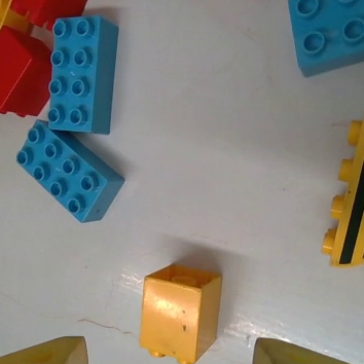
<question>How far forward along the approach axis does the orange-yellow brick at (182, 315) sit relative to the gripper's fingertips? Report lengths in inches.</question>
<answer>3.4 inches</answer>
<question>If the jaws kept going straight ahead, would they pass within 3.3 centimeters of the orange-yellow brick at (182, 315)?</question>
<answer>No</answer>
